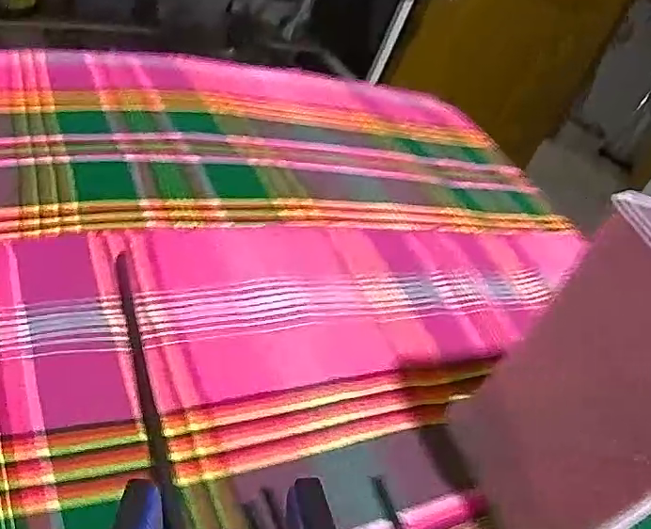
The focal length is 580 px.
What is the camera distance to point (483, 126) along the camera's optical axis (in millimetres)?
1861

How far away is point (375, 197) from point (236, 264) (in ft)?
0.478

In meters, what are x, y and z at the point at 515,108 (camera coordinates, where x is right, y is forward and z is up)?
(0.659, 1.869, 0.542)

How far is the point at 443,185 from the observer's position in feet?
1.547

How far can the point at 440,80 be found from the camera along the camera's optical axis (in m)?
1.610

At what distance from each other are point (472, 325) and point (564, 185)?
2.777 m

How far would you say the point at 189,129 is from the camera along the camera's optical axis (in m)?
0.389

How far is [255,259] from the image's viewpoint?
304 millimetres

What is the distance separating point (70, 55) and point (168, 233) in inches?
9.49

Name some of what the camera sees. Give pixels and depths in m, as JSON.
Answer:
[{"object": "long black chopstick", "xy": [147, 386], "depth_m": 0.222}]

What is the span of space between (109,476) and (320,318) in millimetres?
135

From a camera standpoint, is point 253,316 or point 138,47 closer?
point 253,316

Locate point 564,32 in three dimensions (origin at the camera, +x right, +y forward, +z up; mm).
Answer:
(811, 1700, 780)

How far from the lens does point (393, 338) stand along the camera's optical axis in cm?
30.2

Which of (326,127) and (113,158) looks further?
(326,127)

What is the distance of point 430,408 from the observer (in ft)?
0.911

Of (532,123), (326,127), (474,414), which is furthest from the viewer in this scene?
(532,123)

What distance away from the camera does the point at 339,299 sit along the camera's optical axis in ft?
1.009
